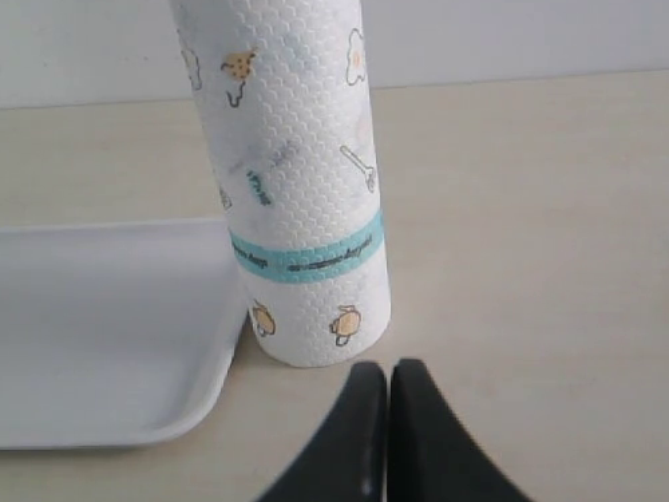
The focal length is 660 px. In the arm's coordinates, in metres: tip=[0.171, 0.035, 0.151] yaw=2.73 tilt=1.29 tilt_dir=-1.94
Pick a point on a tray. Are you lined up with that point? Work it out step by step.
Tray: at (105, 327)
Spot straight below the gripper: below the picture
Error right in the picture ≈ -0.197 m
Error up in the picture ≈ 0.215 m
Picture right, in the arm's axes = (cos(yaw), sin(yaw)) = (cos(2.73), sin(2.73)) = (-0.916, 0.400)
Picture up, in the arm's axes = (-sin(yaw), cos(yaw)) = (-0.400, -0.916)
Move = error right · picture right + error up · picture up = -0.197 · (-0.916, 0.400) + 0.215 · (-0.400, -0.916) = (0.094, -0.276) m
Goal = tip + move = (0.171, 0.035) + (0.094, -0.276) = (0.265, -0.241) m
Length of the move = √(0.094² + (-0.276)²) = 0.292 m
Lined up (within 0.02 m)? 0.292 ≥ 0.02, so no
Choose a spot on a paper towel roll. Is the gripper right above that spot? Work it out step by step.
Paper towel roll: at (265, 8)
Spot straight below the gripper: below the picture
Error right in the picture ≈ -0.046 m
Error up in the picture ≈ 0.181 m
Picture right, in the arm's axes = (cos(yaw), sin(yaw)) = (cos(2.73), sin(2.73)) = (-0.916, 0.400)
Picture up, in the arm's axes = (-sin(yaw), cos(yaw)) = (-0.400, -0.916)
Move = error right · picture right + error up · picture up = -0.046 · (-0.916, 0.400) + 0.181 · (-0.400, -0.916) = (-0.030, -0.184) m
Goal = tip + move = (0.171, 0.035) + (-0.030, -0.184) = (0.141, -0.149) m
Length of the move = √((-0.030)² + (-0.184)²) = 0.186 m
Lined up (within 0.02 m)? 0.186 ≥ 0.02, so no
